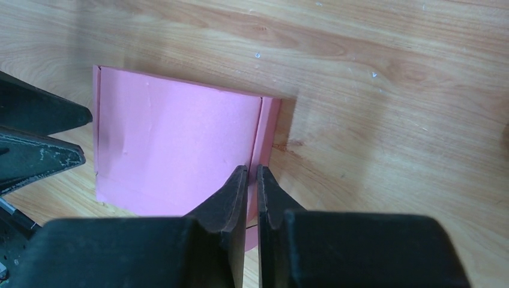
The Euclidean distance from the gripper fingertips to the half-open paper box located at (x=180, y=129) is 5cm.
